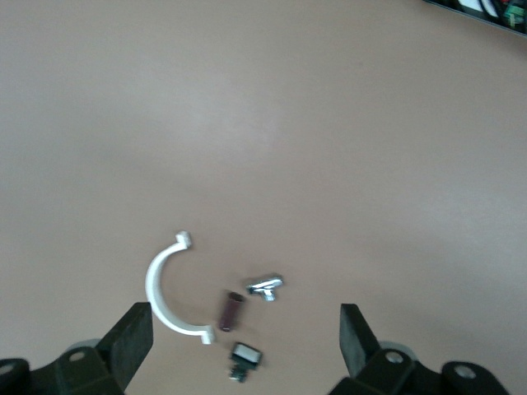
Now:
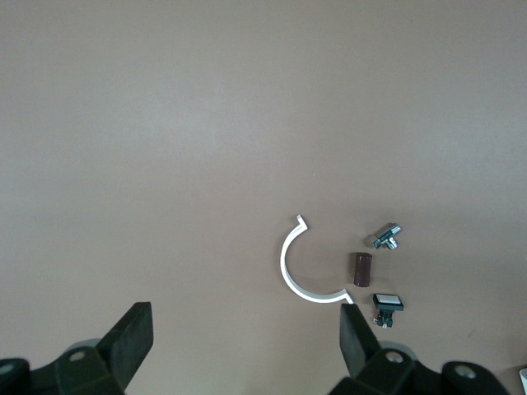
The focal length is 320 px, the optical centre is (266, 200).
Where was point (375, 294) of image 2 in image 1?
[238, 342]
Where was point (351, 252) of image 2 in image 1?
[226, 289]
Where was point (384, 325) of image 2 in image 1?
[236, 379]
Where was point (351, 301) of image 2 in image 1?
[208, 341]
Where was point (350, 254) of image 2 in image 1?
[224, 291]
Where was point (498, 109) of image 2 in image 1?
[424, 189]
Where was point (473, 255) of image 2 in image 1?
hidden
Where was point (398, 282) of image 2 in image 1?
[266, 338]
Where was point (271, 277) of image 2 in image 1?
[140, 286]
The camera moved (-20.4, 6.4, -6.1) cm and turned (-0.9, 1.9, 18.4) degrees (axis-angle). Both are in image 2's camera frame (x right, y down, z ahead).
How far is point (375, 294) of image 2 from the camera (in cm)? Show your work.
Same point in image 1: (238, 342)
Lens distortion: small
Corrected for the turn = (238, 342) rotated by (0.9, -1.9, -18.4) degrees = (273, 339)
Parallax in x = 273 - 375 = -102 px
Pixels from centre = 273 - 266 = 7 px
Depth = (focal length · move right - pixels from centre · move ahead) / parallax = (320 · (-20.4) - 7 · (-6.1)) / (-102) = (-6528 - (-42.7)) / (-102) = -6485.3 / (-102) = 63.6 cm
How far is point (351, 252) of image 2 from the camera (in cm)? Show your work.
Same point in image 1: (226, 289)
Lens distortion: small
Corrected for the turn = (226, 289) rotated by (0.9, -1.9, -18.4) degrees = (245, 294)
Parallax in x = 245 - 351 = -106 px
Pixels from centre = 245 - 266 = -21 px
Depth = (focal length · move right - pixels from centre · move ahead) / parallax = (320 · (-20.4) - (-21) · (-6.1)) / (-106) = (-6528 - 128.1) / (-106) = -6656.1 / (-106) = 62.8 cm
